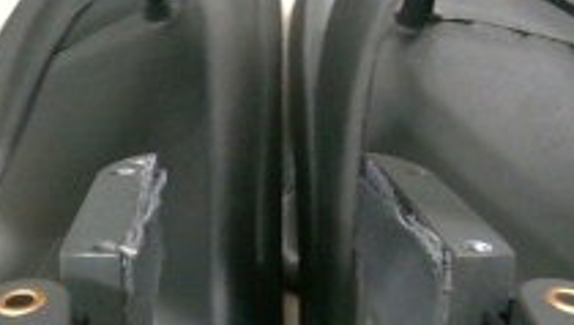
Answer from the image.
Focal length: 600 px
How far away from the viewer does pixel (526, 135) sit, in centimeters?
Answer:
18.2cm
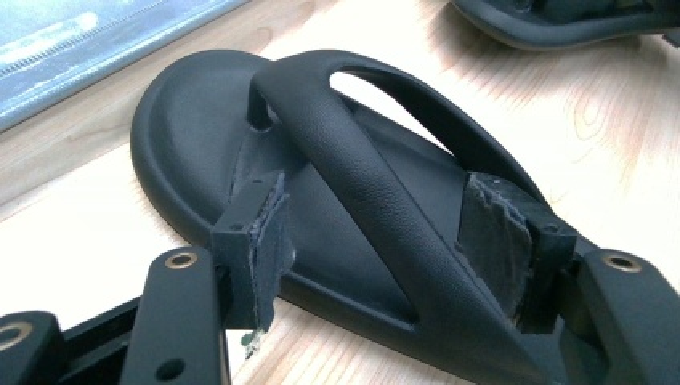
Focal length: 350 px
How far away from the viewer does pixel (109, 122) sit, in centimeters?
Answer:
18.0cm
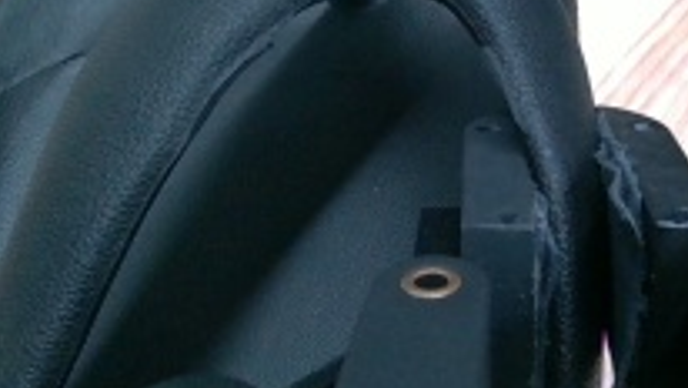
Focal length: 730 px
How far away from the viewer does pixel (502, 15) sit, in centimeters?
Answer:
9.2cm
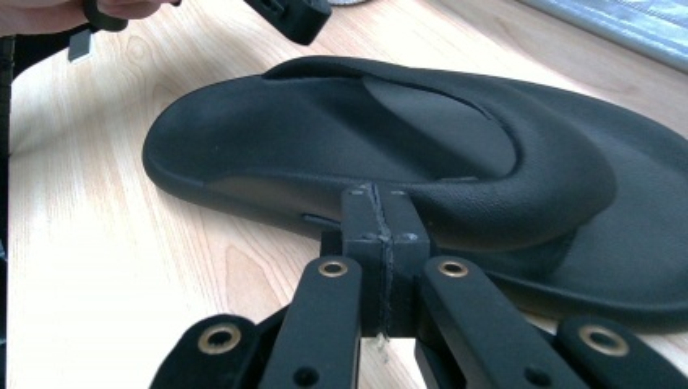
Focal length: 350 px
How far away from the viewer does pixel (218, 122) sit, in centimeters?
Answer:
19.4cm
